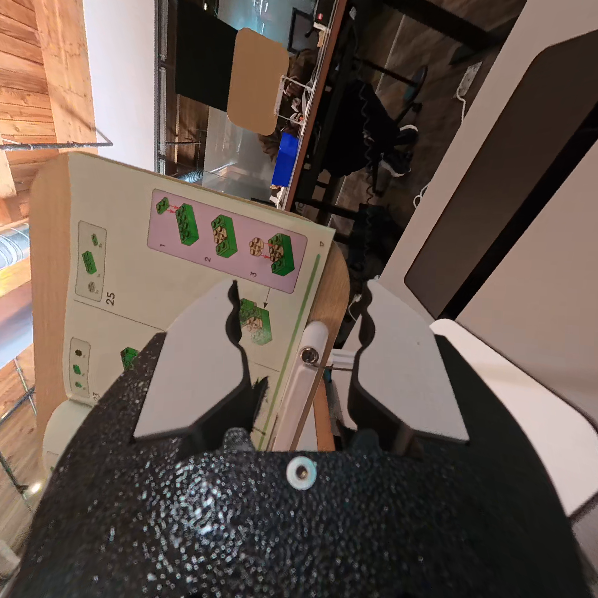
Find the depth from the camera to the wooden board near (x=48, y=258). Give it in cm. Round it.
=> It's 18 centimeters away.
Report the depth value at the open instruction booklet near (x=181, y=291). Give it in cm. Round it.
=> Depth: 17 centimeters.
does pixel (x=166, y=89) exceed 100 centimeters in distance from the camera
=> yes
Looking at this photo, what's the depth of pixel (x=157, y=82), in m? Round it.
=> It's 2.77 meters away.
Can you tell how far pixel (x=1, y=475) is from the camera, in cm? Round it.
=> Roughly 318 centimeters from the viewpoint.
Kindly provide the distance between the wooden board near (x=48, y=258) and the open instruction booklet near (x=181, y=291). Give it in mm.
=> ~105 millimeters
